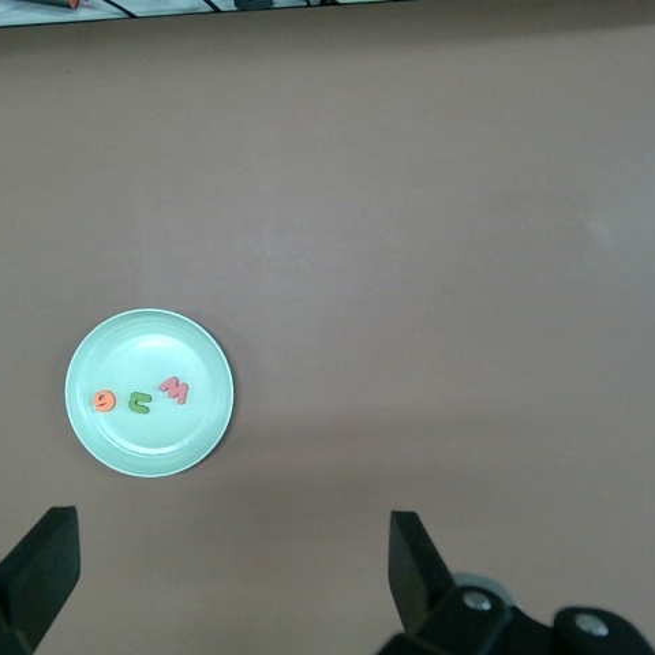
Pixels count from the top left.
From the camera, how far is the plate at 150,381? (Unit: cm) Return JSON.
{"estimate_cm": 64.0}

Give your best guess for how wide the plate at 150,381 is. (Unit: cm) Return JSON.
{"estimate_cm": 20.0}

